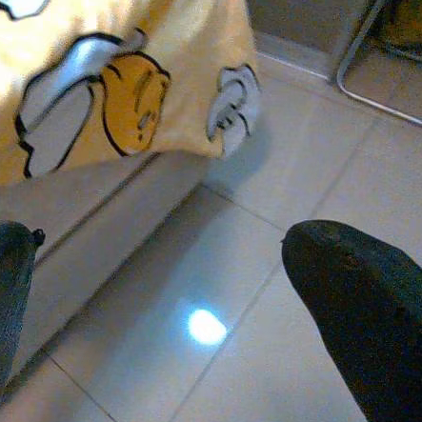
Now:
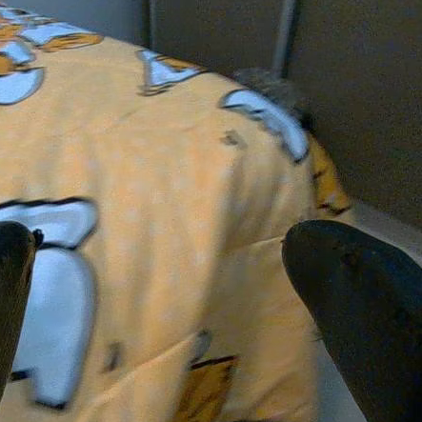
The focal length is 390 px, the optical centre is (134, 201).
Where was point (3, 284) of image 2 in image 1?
on the gripper
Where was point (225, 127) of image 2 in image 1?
out of view
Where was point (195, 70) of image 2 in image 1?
out of view
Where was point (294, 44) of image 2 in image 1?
out of view
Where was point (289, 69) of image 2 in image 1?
out of view
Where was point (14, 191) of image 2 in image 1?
out of view
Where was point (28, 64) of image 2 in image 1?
out of view
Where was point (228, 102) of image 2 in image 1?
out of view
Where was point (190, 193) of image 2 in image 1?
out of view
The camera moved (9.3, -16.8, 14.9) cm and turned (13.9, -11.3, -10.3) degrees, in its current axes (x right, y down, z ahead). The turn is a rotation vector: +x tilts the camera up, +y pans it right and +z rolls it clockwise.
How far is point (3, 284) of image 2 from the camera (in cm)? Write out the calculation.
Match in image 1: it moves with the camera, so can't triangulate
Estimated depth ≈ 8.1 cm
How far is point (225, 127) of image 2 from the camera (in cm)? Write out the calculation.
Match in image 1: out of view, so can't triangulate
Estimated depth ≈ 38.9 cm
